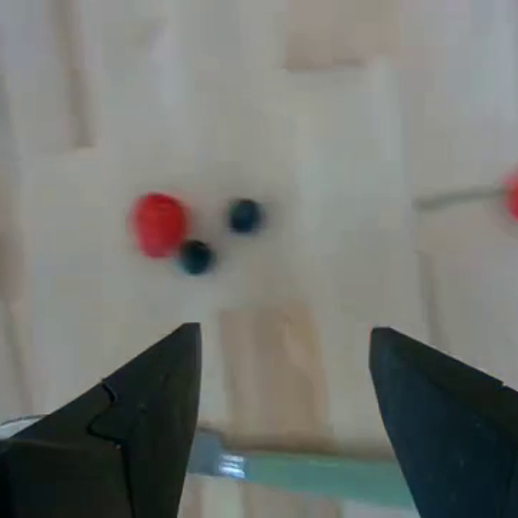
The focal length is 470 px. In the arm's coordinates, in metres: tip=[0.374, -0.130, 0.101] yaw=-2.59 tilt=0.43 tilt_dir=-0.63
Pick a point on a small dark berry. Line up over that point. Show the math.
Small dark berry: at (197, 256)
Spot straight below the gripper: (305, 318)
Offset right in the image ≈ -0.043 m
Offset up in the image ≈ 0.025 m
Image right, in the arm's axes = (cos(yaw), sin(yaw)) = (cos(-2.59), sin(-2.59)) = (-0.852, -0.524)
Image up, in the arm's axes = (-sin(yaw), cos(yaw)) = (0.524, -0.852)
Move = offset right · image right + offset up · image up = -0.043 · (-0.852, -0.524) + 0.025 · (0.524, -0.852) = (0.050, 0.001) m
New position = tip + move = (0.374, -0.130) + (0.050, 0.001) = (0.424, -0.129) m
Distance to move = √(0.050² + 0.001²) = 0.050 m
Lined up already (within 0.02 m)? 0.050 ≥ 0.02, so no
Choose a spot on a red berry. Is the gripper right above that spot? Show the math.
Red berry: at (158, 216)
Spot straight below the gripper: (305, 318)
Offset right in the image ≈ -0.058 m
Offset up in the image ≈ 0.041 m
Image right, in the arm's axes = (cos(yaw), sin(yaw)) = (cos(-2.59), sin(-2.59)) = (-0.852, -0.524)
Image up, in the arm's axes = (-sin(yaw), cos(yaw)) = (0.524, -0.852)
Move = offset right · image right + offset up · image up = -0.058 · (-0.852, -0.524) + 0.041 · (0.524, -0.852) = (0.071, -0.005) m
New position = tip + move = (0.374, -0.130) + (0.071, -0.005) = (0.445, -0.135) m
Distance to move = √(0.071² + (-0.005)²) = 0.071 m
Lined up (within 0.02 m)? 0.071 ≥ 0.02, so no
